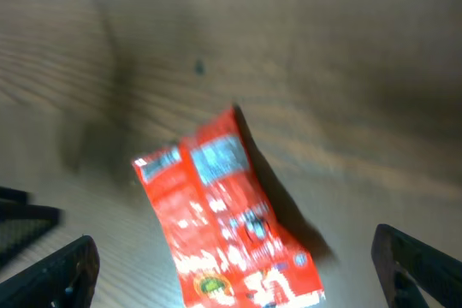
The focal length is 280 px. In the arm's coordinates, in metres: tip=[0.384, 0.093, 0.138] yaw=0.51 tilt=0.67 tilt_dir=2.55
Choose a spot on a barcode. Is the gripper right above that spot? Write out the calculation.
Barcode: pixel (170, 157)
Going straight down, the gripper lands at: (286, 220)
Offset right in the image ≈ -0.093 m
Offset up in the image ≈ 0.052 m
Image right, in the arm's axes = (cos(yaw), sin(yaw)) = (cos(0.51), sin(0.51)) = (0.873, 0.488)
Image up, in the arm's axes = (-sin(yaw), cos(yaw)) = (-0.488, 0.873)
Move = offset right * image right + offset up * image up = -0.093 * (0.873, 0.488) + 0.052 * (-0.488, 0.873) = (-0.107, 0.000) m
Target = tip + move = (0.384, 0.093) + (-0.107, 0.000) = (0.277, 0.093) m
Length of the move = sqrt((-0.107)^2 + 0.000^2) = 0.107 m
Lined up (within 0.02 m)? 0.107 >= 0.02, so no
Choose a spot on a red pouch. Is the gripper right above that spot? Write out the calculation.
Red pouch: pixel (245, 268)
Going straight down, the gripper lands at: (286, 220)
Offset right in the image ≈ -0.028 m
Offset up in the image ≈ -0.034 m
Image right, in the arm's axes = (cos(yaw), sin(yaw)) = (cos(0.51), sin(0.51)) = (0.873, 0.488)
Image up, in the arm's axes = (-sin(yaw), cos(yaw)) = (-0.488, 0.873)
Move = offset right * image right + offset up * image up = -0.028 * (0.873, 0.488) + (-0.034) * (-0.488, 0.873) = (-0.008, -0.043) m
Target = tip + move = (0.384, 0.093) + (-0.008, -0.043) = (0.376, 0.050) m
Length of the move = sqrt((-0.008)^2 + (-0.043)^2) = 0.044 m
Lined up (within 0.02 m)? 0.044 >= 0.02, so no
